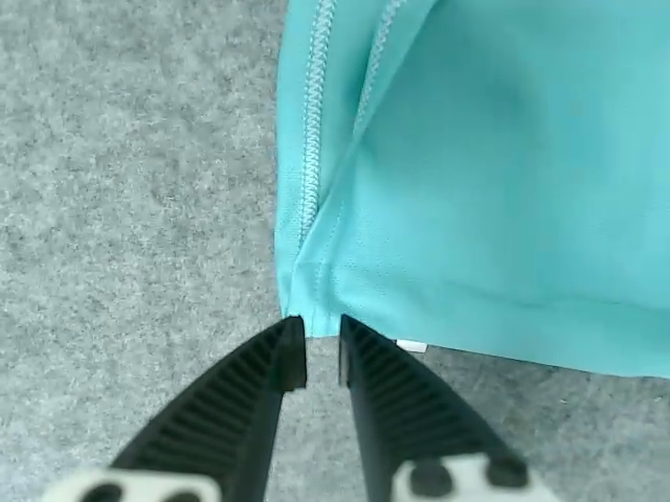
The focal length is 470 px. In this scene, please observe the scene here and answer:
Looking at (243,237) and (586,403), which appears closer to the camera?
(243,237)

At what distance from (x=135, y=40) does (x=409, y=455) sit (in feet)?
0.564

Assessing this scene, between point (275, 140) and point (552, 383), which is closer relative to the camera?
point (275, 140)

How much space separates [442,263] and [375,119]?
0.063 m

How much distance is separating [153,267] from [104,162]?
0.047m

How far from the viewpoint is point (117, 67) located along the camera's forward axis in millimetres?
180

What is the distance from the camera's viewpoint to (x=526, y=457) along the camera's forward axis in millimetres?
240

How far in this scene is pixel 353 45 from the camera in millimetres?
173

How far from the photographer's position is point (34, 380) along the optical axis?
0.223 m

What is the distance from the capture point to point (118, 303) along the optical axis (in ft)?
0.691

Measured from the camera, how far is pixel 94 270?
0.205 metres

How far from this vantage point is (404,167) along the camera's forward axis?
18.4cm

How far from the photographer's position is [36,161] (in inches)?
7.52

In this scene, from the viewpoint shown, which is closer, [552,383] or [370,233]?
[370,233]

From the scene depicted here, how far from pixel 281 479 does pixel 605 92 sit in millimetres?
228

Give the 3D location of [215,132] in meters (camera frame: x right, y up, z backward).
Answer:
(-0.047, 0.048, -0.188)

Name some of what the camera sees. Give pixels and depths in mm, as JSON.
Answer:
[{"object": "teal shirt", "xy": [503, 178], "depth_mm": 188}]

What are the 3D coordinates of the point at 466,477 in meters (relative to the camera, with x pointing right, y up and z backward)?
(0.021, -0.035, -0.075)
